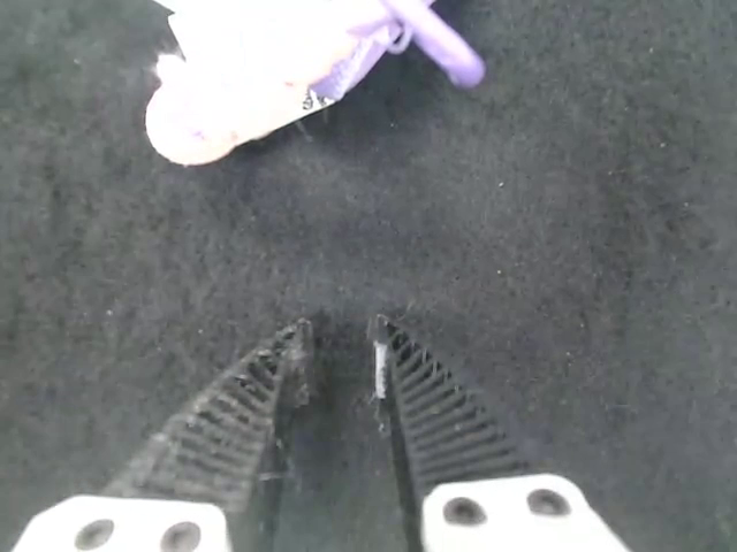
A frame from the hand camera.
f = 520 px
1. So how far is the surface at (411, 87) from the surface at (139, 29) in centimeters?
6.7
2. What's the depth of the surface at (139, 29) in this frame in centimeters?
12.4
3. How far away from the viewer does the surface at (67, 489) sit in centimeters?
11.4
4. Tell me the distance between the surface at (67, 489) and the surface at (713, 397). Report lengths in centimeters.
16.5
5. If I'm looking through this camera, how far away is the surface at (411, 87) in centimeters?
13.5
